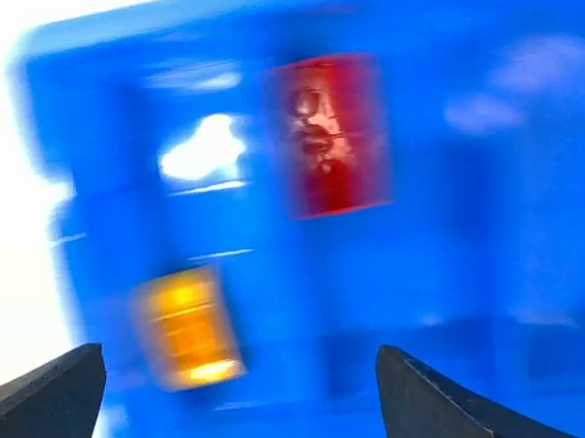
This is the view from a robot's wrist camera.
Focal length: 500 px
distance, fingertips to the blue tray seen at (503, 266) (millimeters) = 163
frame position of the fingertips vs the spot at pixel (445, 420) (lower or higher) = higher
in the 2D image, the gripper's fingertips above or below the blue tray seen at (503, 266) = below
